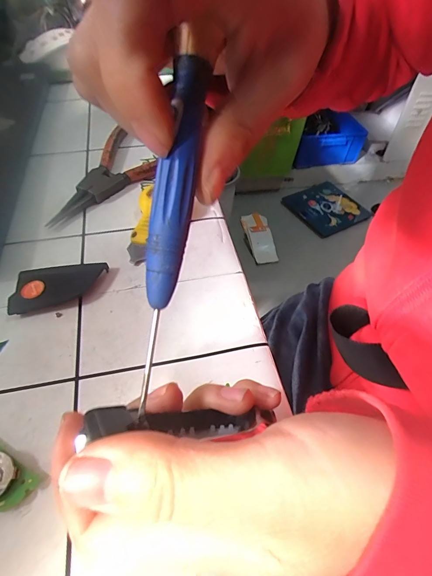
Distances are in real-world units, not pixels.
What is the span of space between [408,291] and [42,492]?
0.192m

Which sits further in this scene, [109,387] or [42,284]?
[42,284]

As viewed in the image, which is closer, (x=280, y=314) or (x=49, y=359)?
(x=49, y=359)

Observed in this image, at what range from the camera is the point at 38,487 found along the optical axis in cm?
14.5

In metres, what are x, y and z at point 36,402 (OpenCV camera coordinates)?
(-0.089, 0.057, 0.168)

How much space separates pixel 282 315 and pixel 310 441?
0.300 m

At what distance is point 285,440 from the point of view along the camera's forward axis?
8.3 cm

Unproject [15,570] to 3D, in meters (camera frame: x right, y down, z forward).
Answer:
(-0.075, 0.106, 0.128)

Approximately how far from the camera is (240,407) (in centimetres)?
13.1

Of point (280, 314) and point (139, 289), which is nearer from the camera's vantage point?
point (139, 289)

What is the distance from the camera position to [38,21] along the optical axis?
16.60 inches

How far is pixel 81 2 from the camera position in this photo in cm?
45.4

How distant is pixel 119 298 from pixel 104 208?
0.092 meters

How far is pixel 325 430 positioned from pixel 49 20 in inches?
21.97

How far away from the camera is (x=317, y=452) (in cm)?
7.9

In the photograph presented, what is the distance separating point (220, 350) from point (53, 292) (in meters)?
0.105

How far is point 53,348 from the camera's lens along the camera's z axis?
187 millimetres

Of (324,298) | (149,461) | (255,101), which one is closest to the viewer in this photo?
(149,461)

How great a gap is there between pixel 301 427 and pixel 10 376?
156 millimetres

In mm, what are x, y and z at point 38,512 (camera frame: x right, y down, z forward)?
(-73, 92, 140)

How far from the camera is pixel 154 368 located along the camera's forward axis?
0.181 meters

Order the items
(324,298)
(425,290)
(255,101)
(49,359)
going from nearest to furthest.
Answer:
(255,101)
(425,290)
(49,359)
(324,298)

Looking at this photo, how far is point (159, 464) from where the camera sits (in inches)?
3.18
